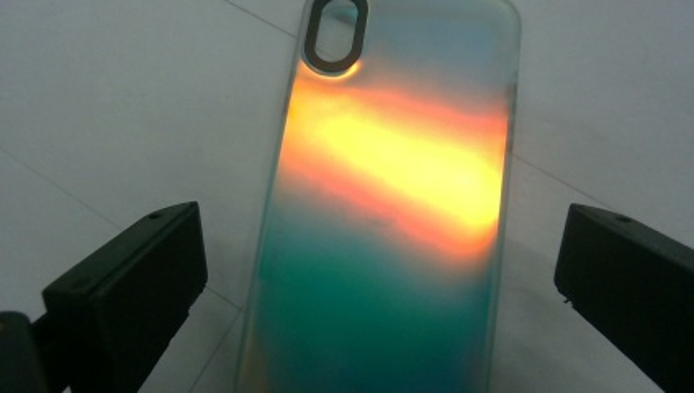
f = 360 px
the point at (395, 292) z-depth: 11.6 centimeters.
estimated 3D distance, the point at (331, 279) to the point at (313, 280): 0.6 centimeters.
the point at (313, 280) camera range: 11.8 centimeters.
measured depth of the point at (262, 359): 11.6 centimeters.
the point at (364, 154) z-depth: 12.3 centimeters.
